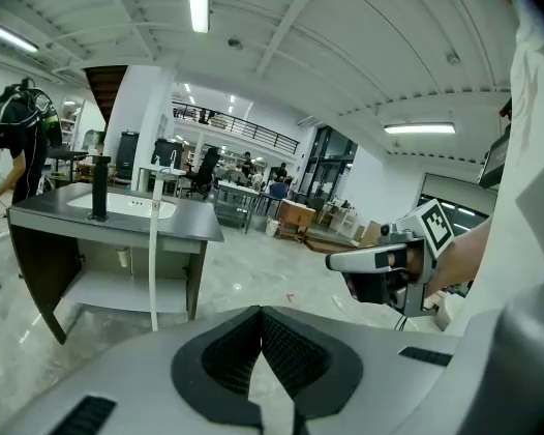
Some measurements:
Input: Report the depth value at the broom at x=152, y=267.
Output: Approx. 0.36 metres
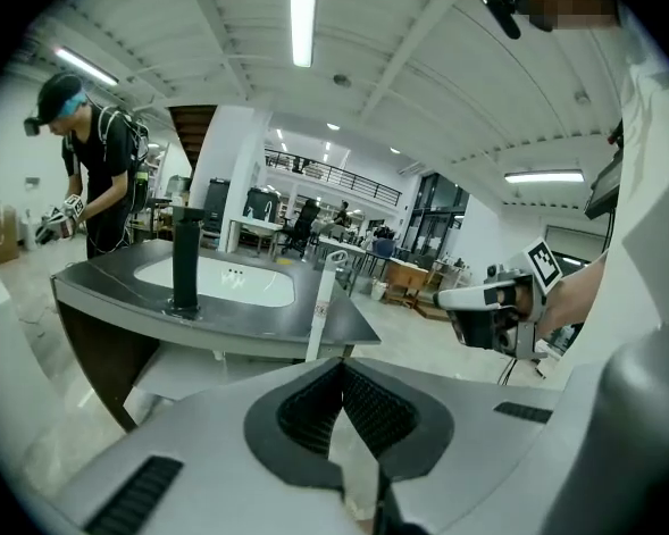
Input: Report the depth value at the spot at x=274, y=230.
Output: Approx. 2.23 metres
